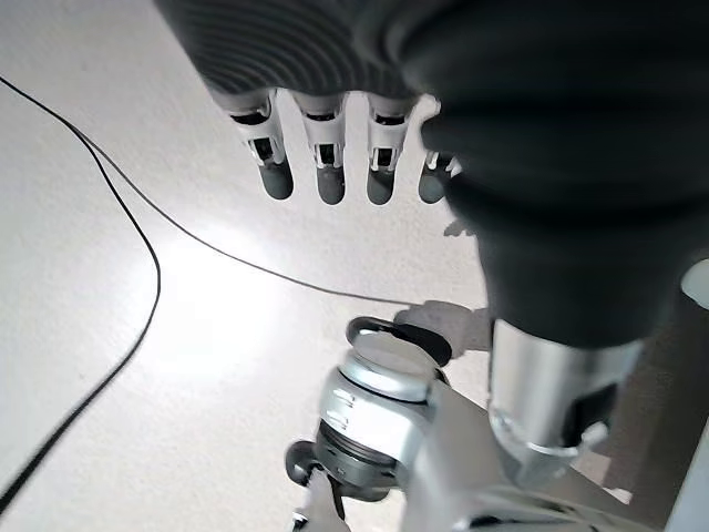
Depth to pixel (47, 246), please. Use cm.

63.8 centimetres.

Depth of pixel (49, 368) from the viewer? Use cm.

63.9 centimetres.

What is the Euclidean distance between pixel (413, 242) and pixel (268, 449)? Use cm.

46.4 centimetres.

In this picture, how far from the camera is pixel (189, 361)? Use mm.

628 millimetres.

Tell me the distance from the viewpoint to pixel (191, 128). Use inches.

24.5 inches.

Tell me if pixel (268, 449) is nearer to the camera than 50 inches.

Yes.

